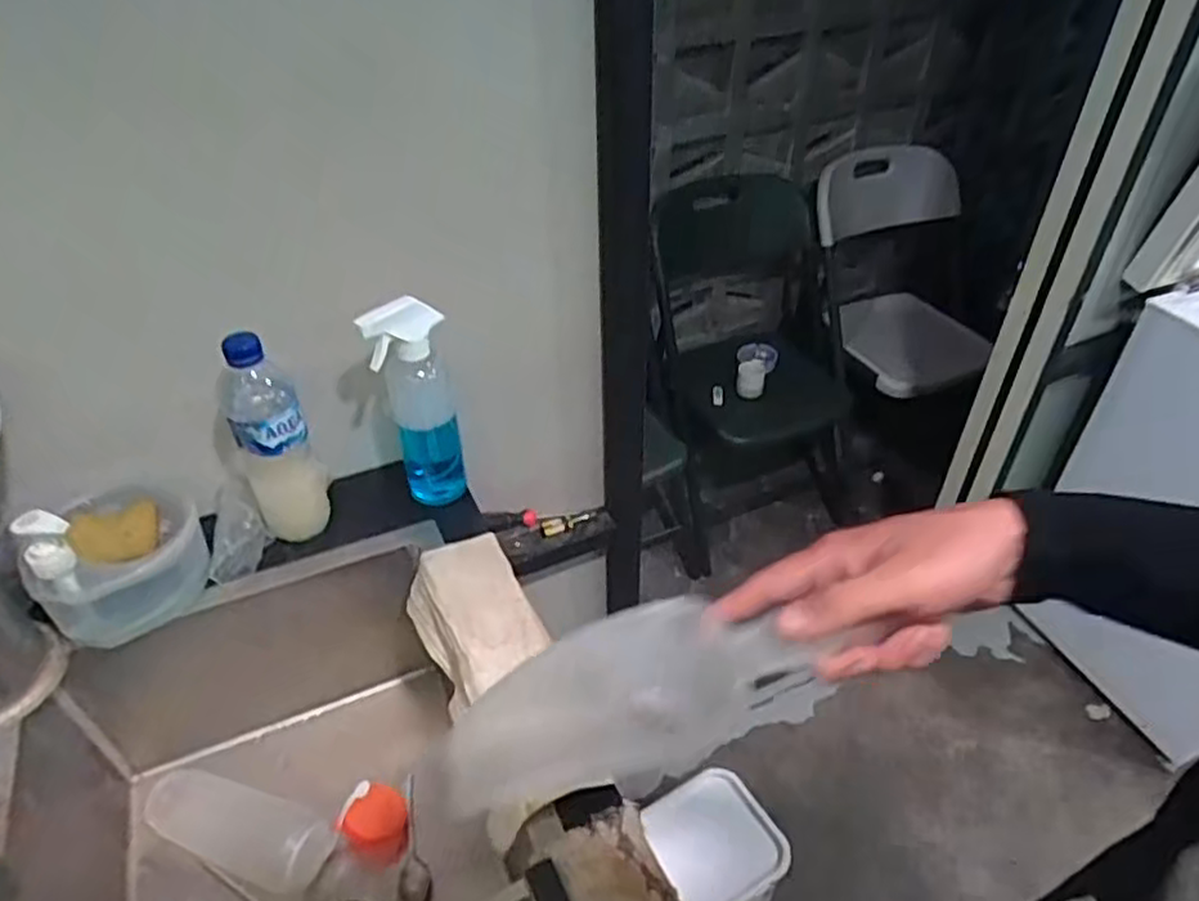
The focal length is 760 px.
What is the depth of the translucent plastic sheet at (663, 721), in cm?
41.1
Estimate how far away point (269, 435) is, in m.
0.70
